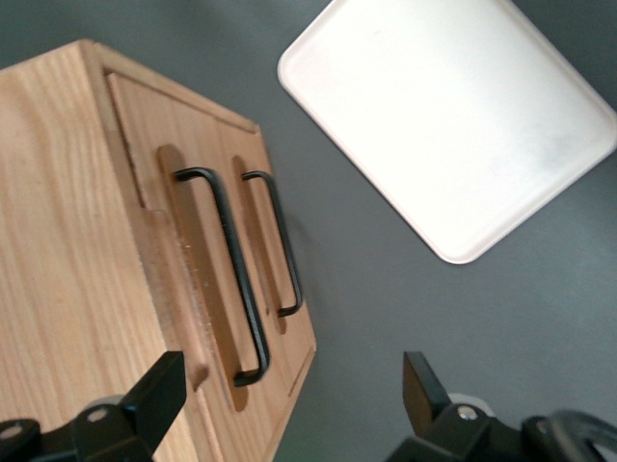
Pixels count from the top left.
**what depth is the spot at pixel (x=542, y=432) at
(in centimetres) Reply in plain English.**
About 8.8 cm from the camera.

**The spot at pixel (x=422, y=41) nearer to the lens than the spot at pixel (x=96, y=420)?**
No.

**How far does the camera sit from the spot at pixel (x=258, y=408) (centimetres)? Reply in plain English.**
The spot at pixel (x=258, y=408) sits about 32.1 cm away.

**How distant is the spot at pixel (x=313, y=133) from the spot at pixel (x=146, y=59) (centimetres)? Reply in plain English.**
I get 28.4 cm.

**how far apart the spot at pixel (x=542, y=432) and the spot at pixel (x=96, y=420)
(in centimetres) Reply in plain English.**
I'd say 11.1 cm.

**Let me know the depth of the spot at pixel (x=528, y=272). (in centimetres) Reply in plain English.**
That's 49.9 cm.

